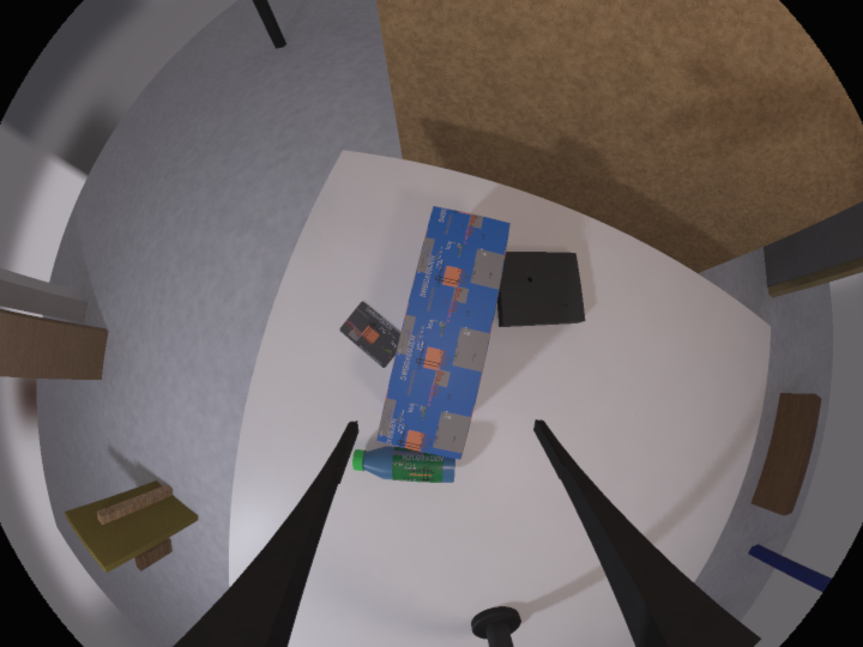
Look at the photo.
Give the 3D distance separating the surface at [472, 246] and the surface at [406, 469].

around 27.2 cm

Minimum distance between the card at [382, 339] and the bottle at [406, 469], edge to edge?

around 10.7 cm

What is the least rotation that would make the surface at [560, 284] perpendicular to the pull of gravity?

around 0 deg

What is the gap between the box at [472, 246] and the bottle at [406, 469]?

around 2.3 cm

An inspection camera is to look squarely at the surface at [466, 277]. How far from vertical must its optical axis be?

around 0 deg

